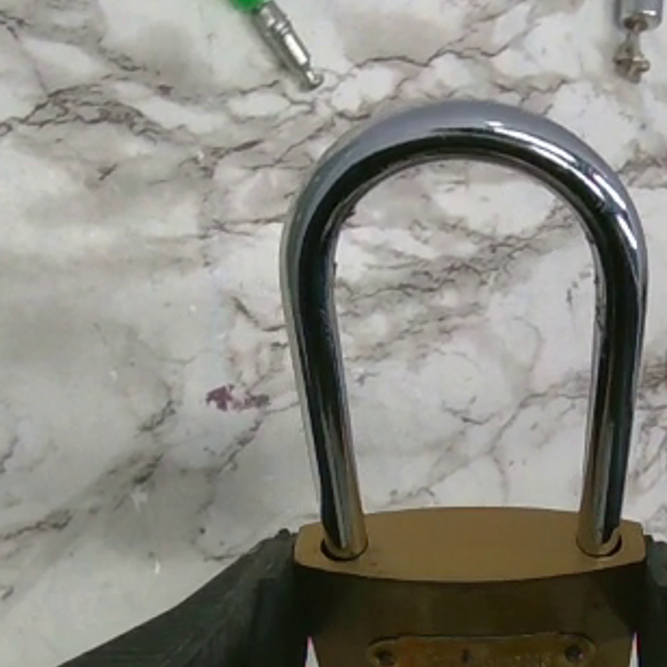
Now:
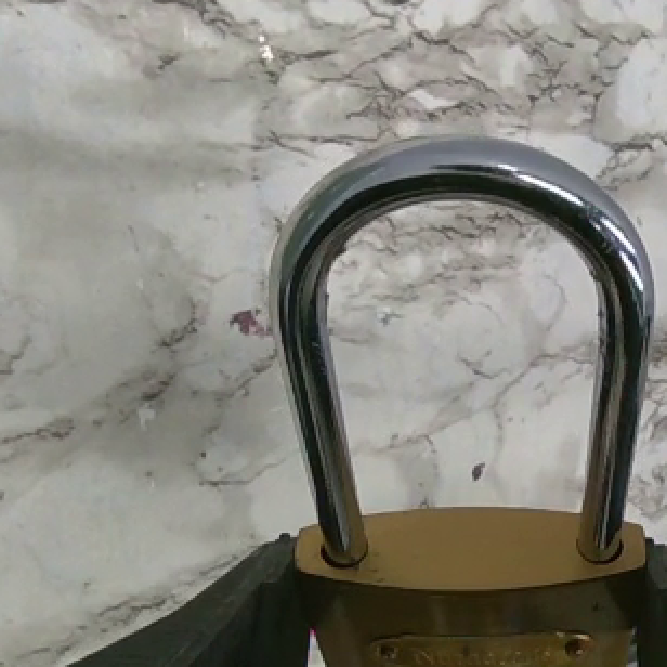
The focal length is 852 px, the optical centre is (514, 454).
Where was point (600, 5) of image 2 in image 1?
[513, 61]
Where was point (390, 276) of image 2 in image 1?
[357, 337]
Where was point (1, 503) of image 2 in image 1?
[11, 598]
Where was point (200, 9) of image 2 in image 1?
[129, 123]
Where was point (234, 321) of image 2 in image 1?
[210, 399]
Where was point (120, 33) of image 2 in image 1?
[59, 154]
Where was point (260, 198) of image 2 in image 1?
[215, 281]
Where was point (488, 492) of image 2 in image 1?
hidden
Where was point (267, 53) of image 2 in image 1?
[198, 151]
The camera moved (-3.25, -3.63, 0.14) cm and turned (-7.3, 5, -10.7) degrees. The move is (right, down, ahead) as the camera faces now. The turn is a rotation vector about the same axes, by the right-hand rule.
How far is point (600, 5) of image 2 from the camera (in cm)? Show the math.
Same point in image 1: (513, 61)
Lens distortion: small
Corrected for the turn = (513, 61) rotated by (7.3, -5, 10.7) degrees = (525, -79)
Shift in y = -79 - 5 = -84 px
Pixels from centre = -79 - 454 = -533 px
Depth = (focal length * move down - pixels from centre * move ahead) / shift = (852 * (-3.63) - (-533) * 0.14) / (-84) = (-3092.76 - (-74.62)) / (-84) = -3018.14 / (-84) = 35.9 cm
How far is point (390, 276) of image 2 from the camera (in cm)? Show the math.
Same point in image 1: (357, 337)
Lens distortion: small
Corrected for the turn = (357, 337) rotated by (7.3, -5, 10.7) degrees = (310, 185)
Shift in y = 185 - 276 = -91 px
Pixels from centre = 185 - 454 = -269 px
Depth = (focal length * move down - pixels from centre * move ahead) / shift = (852 * (-3.63) - (-269) * 0.14) / (-91) = (-3092.76 - (-37.66)) / (-91) = -3055.1 / (-91) = 33.6 cm
